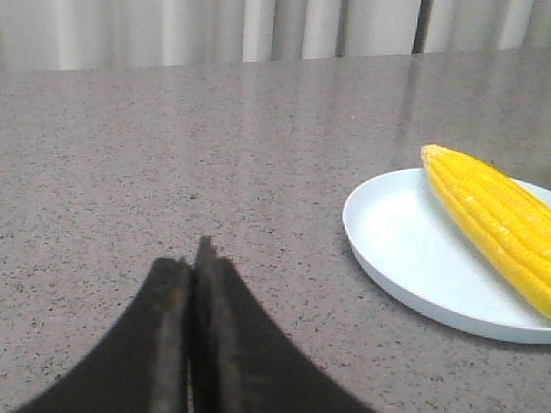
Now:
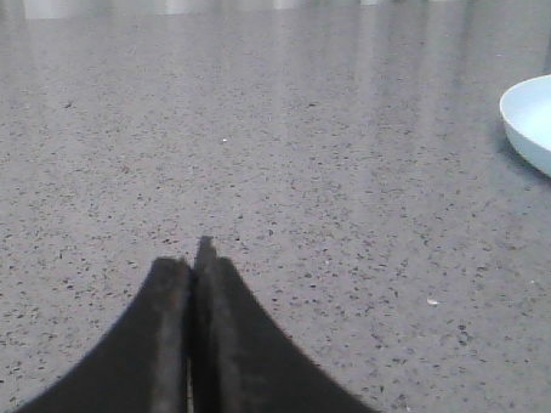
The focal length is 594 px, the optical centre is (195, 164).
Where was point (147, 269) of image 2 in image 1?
hidden
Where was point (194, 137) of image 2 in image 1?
[85, 240]
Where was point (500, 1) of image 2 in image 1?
[363, 60]
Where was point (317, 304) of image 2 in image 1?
out of view
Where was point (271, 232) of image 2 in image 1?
hidden
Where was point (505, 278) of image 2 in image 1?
hidden
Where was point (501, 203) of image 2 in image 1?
[338, 313]
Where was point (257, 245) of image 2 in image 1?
hidden
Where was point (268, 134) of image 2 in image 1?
[152, 233]
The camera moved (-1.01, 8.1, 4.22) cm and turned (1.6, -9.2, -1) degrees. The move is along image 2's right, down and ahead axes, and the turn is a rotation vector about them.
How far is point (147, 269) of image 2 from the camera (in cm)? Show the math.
Match in image 1: hidden, so can't triangulate
Depth ≈ 25.7 cm
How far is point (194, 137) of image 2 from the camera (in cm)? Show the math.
Match in image 1: (85, 240)
Lens distortion: small
With the camera's turn undone = (85, 240) rotated by (-1.6, 9.2, 1) degrees = (180, 254)
Parallax in y = 254 − 137 = 117 px
Pixels from centre = 254 − 164 = 90 px
Depth = (focal length × move down − pixels from centre × move ahead) / parallax = (594 × 8.1 − 90 × 4.22) / 117 = (4811.4 − 379.8) / 117 = 4431.6 / 117 = 37.9 cm
